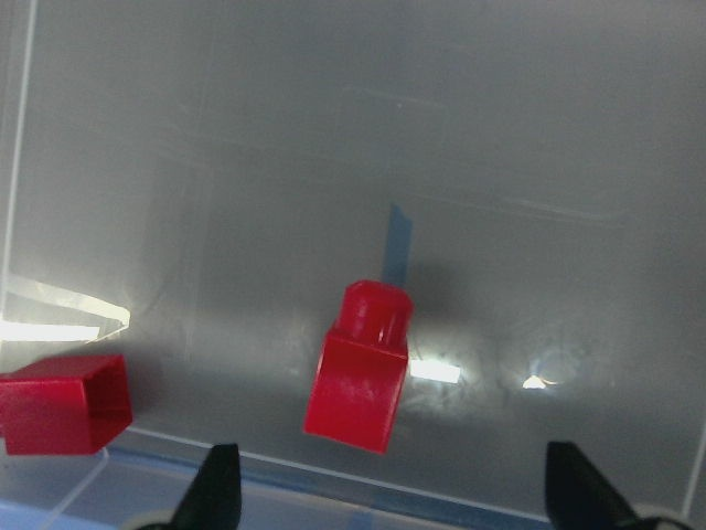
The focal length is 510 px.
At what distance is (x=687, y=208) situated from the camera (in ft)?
0.66

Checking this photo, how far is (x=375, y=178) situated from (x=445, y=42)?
2.35 inches

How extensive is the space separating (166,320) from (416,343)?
4.29 inches

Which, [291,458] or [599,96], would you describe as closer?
[599,96]

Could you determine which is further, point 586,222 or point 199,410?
point 199,410

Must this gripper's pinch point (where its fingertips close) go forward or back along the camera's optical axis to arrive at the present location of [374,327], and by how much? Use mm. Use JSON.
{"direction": "forward", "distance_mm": 24}

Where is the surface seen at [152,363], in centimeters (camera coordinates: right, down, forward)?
(-9.0, 4.4, 22.5)

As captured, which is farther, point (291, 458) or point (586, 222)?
point (291, 458)

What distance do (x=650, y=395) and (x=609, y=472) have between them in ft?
0.12

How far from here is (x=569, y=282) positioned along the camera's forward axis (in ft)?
0.68

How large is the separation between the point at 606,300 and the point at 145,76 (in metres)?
0.21

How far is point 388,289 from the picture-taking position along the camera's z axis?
192mm

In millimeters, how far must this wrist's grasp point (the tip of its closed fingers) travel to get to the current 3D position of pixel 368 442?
27

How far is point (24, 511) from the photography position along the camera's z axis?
200 millimetres

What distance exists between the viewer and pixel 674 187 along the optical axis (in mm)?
201

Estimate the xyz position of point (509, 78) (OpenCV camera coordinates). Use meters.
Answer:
(0.060, -0.073, 0.202)

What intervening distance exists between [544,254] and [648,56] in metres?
0.09

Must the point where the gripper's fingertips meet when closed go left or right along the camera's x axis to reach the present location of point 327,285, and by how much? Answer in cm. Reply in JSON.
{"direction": "left", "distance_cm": 2.5}

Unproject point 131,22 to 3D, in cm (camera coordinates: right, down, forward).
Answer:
(-9.4, -10.0, 21.1)

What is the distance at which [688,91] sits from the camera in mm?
197

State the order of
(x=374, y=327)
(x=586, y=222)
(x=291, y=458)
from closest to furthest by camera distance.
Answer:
1. (x=374, y=327)
2. (x=586, y=222)
3. (x=291, y=458)

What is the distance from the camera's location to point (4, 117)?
219mm

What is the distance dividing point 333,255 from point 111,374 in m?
0.10

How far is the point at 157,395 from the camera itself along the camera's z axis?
0.743 feet

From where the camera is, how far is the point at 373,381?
182 mm

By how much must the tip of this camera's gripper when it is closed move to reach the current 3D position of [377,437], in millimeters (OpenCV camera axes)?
(-5, 4, 24)

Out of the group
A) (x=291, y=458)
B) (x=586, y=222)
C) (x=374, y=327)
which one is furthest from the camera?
(x=291, y=458)
